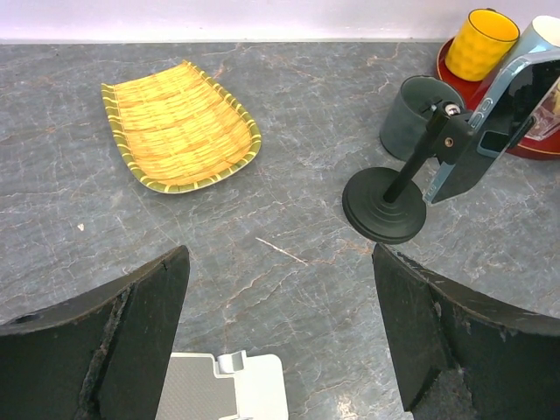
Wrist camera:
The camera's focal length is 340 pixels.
What's the depth to the dark grey cup at (411, 114)?
0.433 meters.
So how far away from us is the spot at (102, 292) in this picture?
0.093 meters.
I want to know how far the woven yellow bamboo dish at (179, 127) is from the camera.
0.467 meters.
Which is nearer to the camera, would you say: the spot at (290, 132) or the spot at (335, 22)?
The spot at (290, 132).
Give the depth of the spot at (248, 99) relative to the camera.
0.522 meters.
Along the viewing direction, how far away is the spot at (254, 39)?
0.594 meters.
Which sits further from the lens, the spot at (24, 34) or the spot at (139, 163)?
The spot at (24, 34).
What is the distance between the spot at (139, 163) and the dark grey cup at (411, 114), measured point to point?
0.342 meters.
